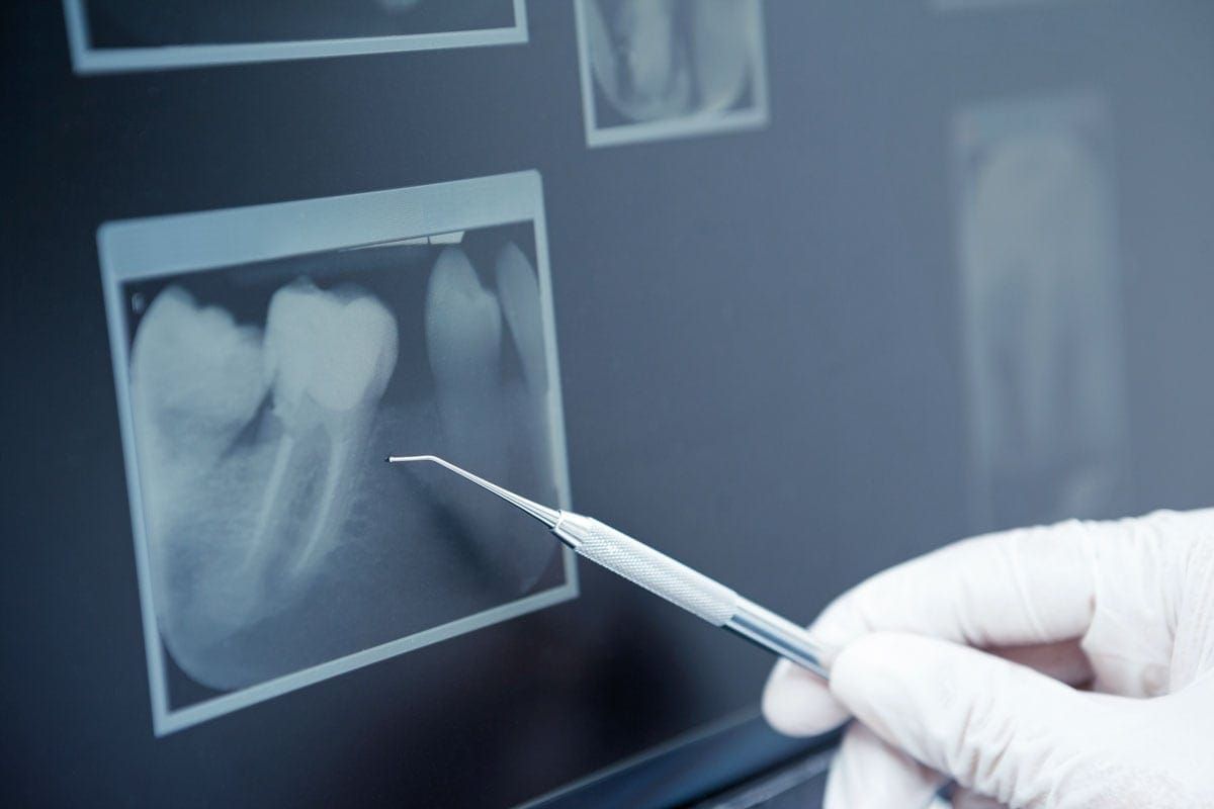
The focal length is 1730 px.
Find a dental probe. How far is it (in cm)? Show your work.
Position in the image: (661, 575)
Edge pixels: (395, 455), (825, 669)
Span in pixels = sqrt((825 - 395)^2 + (669 - 455)^2) = 480 px
Physical span: about 9.0 cm
Depth = focal length * physical span / span in pixels = 1730 * 9.0 / 480 = 32.4 cm
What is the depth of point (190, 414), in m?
0.29
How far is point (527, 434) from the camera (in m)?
0.33
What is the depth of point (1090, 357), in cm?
43.4
